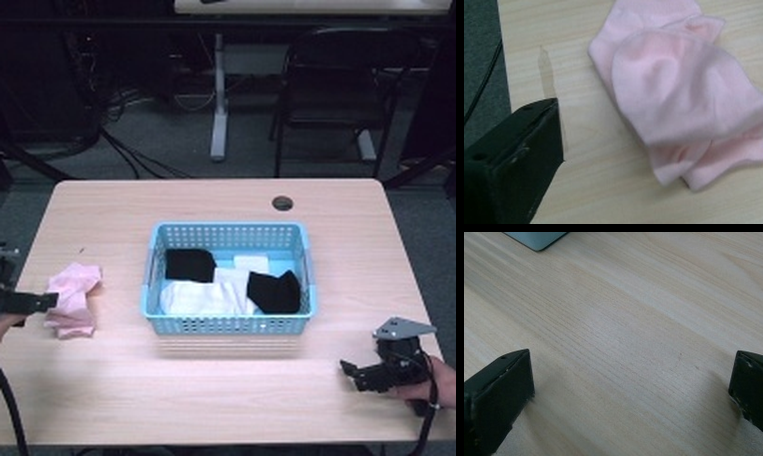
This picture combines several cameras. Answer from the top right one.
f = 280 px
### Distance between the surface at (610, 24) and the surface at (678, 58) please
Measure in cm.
~7.4 cm

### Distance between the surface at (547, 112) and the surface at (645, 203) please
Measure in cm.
~13.3 cm

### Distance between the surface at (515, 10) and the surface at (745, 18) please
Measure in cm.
~20.0 cm

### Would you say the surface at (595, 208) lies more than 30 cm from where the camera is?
no

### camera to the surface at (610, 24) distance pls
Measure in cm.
Estimated at 23.2 cm.

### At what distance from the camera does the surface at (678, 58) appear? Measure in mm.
About 187 mm from the camera.

